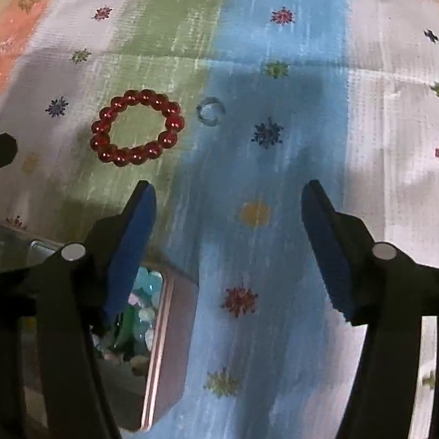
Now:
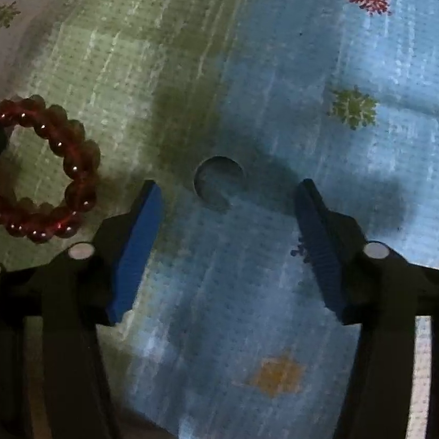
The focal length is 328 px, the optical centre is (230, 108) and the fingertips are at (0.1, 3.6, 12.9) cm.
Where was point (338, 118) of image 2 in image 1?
[267, 75]
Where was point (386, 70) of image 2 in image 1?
[295, 50]
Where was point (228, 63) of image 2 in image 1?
[209, 60]
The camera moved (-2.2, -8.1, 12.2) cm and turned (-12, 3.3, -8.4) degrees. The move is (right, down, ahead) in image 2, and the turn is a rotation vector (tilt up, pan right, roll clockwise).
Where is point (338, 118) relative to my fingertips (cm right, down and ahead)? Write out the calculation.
Same point in image 1: (267, 75)
Lens distortion: small
Without the rotation = (267, 75) rotated by (12, -3.3, 8.4) degrees = (259, 8)
Parallax in y = 8 − 118 = -110 px
Pixels from centre = 8 − 108 = -100 px
Depth = (focal length × move down − pixels from centre × move ahead) ÷ parallax = (328 × (-8.1) − (-100) × 12.2) ÷ (-110) = (-2656.8 − (-1220)) ÷ (-110) = -1436.8 ÷ (-110) = 13.1 cm
Right of the camera ≈ 4.5 cm
Down from the camera ≈ 0.4 cm
Offset = (right, down, depth) − fingertips = (4.5, 0.4, 13.1) − (0.1, 3.6, 12.9) = (4.4, -3.2, 0.2) cm
Is that point where the fingertips would close? no
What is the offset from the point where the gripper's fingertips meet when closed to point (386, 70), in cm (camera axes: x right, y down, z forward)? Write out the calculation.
Same point in image 1: (295, 50)
Lens distortion: too large to triangulate
Depth by eye ≈ 13.5 cm
Right of the camera ≈ 7.0 cm
Down from the camera ≈ -1.7 cm
Offset = (right, down, depth) − fingertips = (7.0, -1.7, 13.5) − (0.1, 3.6, 12.9) = (6.9, -5.3, 0.6) cm
Is that point where the fingertips would close? no
